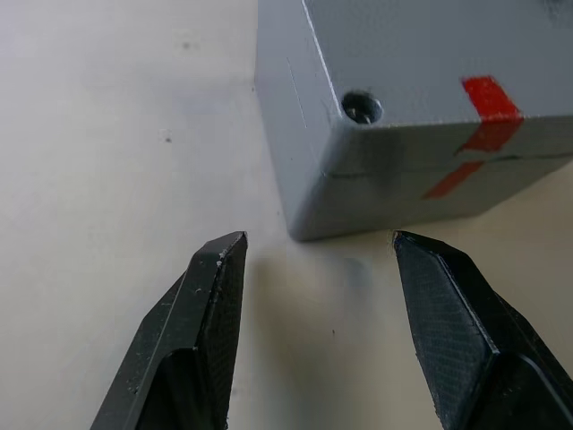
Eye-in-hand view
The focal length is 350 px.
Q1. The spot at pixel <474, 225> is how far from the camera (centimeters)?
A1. Somewhere near 11.9 cm.

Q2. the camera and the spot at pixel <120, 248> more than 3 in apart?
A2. Yes.

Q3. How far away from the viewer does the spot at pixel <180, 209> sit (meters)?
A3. Its depth is about 0.110 m.

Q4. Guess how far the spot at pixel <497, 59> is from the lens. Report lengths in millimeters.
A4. It's 72 mm away.

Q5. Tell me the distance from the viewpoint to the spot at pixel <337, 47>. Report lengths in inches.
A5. Depth: 2.6 in.

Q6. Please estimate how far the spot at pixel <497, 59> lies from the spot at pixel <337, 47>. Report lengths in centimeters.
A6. 3.4 cm

